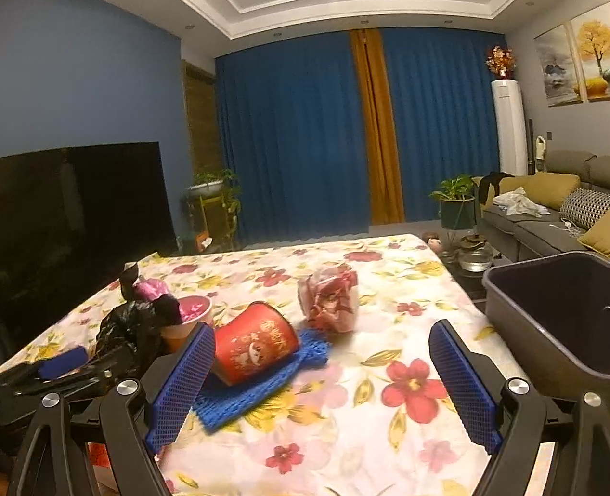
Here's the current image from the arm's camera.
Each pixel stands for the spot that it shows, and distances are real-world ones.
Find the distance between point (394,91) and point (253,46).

1.77 meters.

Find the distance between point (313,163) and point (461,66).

2.16 meters.

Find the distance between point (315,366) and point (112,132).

2.01 meters.

